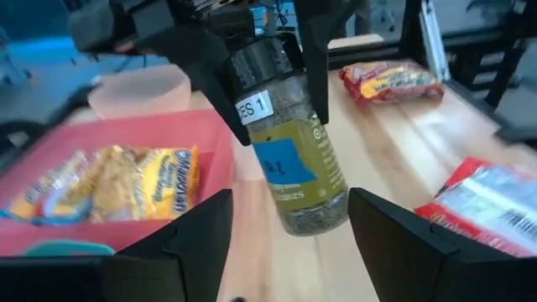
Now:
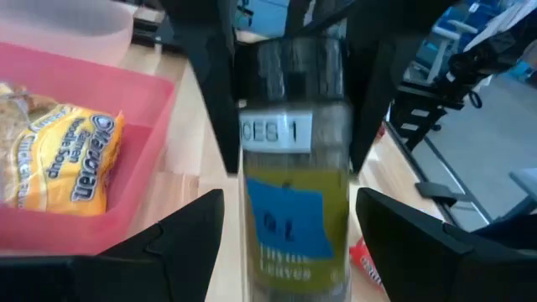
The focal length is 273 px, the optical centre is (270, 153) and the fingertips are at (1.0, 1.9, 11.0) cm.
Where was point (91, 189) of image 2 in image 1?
[184, 204]
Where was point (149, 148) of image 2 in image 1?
[215, 165]
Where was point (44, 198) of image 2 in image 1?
[156, 215]
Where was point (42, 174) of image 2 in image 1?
[151, 199]
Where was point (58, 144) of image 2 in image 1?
[156, 177]
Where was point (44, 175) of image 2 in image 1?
[152, 200]
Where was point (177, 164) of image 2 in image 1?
[245, 173]
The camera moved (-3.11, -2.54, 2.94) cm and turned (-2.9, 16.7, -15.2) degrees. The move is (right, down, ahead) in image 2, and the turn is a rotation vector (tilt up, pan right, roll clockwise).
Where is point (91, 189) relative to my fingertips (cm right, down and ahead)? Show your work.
Match in image 1: (184, 204)
Lens distortion: small
Without the rotation = (184, 204) rotated by (2.9, -16.7, 15.2) degrees = (76, 157)
Parallax in y = 157 - 189 = -32 px
Pixels from centre = 157 - 153 = 4 px
Depth = (focal length × move down - pixels from centre × move ahead) / parallax = (273 × (-2.54) - 4 × 2.94) / (-32) = (-693.42 - 11.76) / (-32) = -705.18 / (-32) = 22.0 cm
Right of the camera ≈ -14.6 cm
Down from the camera ≈ 2.9 cm
From the fingertips = (right, down, depth) - fingertips = (-14.6, 2.9, 22.0) - (1.0, 1.9, 11.0) = (-15.6, 1.0, 11.0) cm
Between the fingers? no
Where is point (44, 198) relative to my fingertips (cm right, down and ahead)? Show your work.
Match in image 1: (156, 215)
Lens distortion: small
Without the rotation = (156, 215) rotated by (2.9, -16.7, 15.2) degrees = (34, 162)
Parallax in y = 162 - 198 = -36 px
Pixels from centre = 162 - 153 = 9 px
Depth = (focal length × move down - pixels from centre × move ahead) / parallax = (273 × (-2.54) - 9 × 2.94) / (-36) = (-693.42 - 26.46) / (-36) = -719.88 / (-36) = 20.0 cm
Right of the camera ≈ -16.8 cm
Down from the camera ≈ 3.3 cm
From the fingertips = (right, down, depth) - fingertips = (-16.8, 3.3, 20.0) - (1.0, 1.9, 11.0) = (-17.8, 1.4, 9.0) cm
Between the fingers? no
